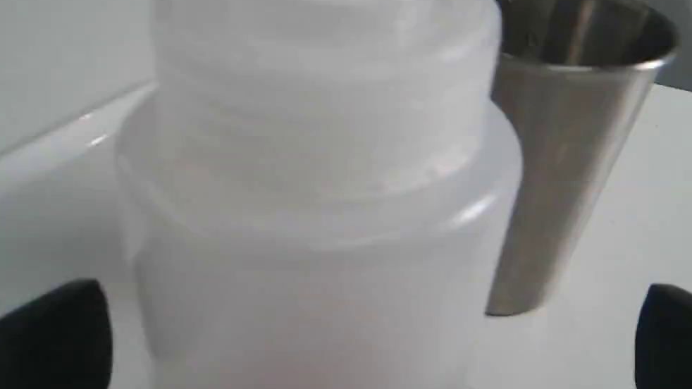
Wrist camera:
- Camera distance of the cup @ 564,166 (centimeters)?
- Around 21.6cm.
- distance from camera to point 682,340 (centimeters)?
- Close to 9.5cm.
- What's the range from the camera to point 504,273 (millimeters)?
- The camera is 254mm from point 504,273.
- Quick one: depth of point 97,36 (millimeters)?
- Depth: 457mm.
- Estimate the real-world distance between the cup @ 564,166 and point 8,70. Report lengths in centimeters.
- That's roughly 35.2cm.
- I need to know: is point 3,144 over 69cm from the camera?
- nope
